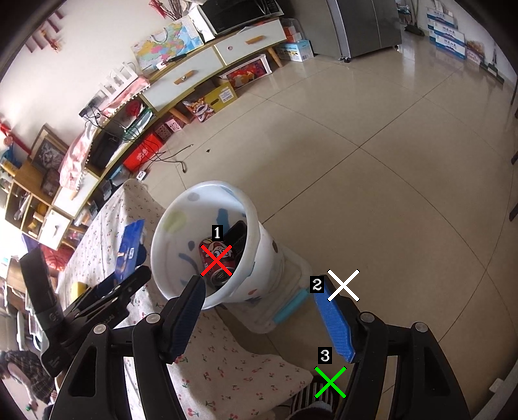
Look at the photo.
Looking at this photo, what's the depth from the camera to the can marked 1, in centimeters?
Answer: 31.8 centimetres
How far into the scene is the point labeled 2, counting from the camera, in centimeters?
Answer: 42.9 centimetres
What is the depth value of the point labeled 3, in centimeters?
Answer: 31.0 centimetres
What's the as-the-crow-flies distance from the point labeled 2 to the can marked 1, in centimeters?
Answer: 31.4 centimetres
